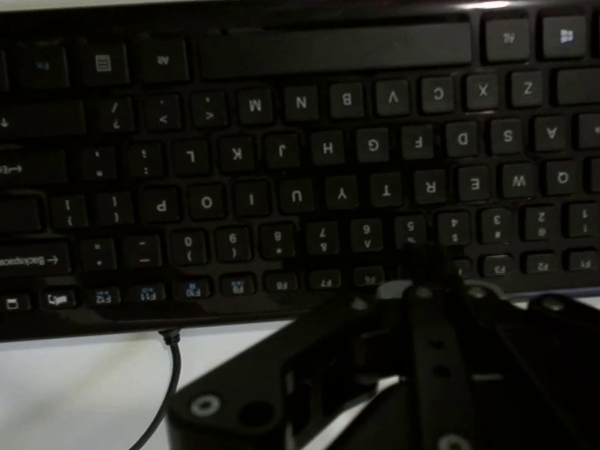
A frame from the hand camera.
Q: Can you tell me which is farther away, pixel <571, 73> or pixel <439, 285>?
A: Pixel <571, 73>.
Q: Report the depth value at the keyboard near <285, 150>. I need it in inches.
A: 7.6 inches.
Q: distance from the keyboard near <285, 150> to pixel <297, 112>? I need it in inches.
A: 0.7 inches.
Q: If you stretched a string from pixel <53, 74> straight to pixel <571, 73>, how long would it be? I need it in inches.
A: 8.4 inches.
